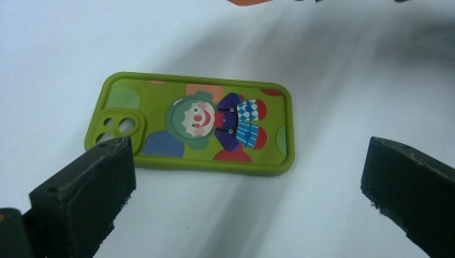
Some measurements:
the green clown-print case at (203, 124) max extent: 0.150 metres
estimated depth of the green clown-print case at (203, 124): 0.175 metres
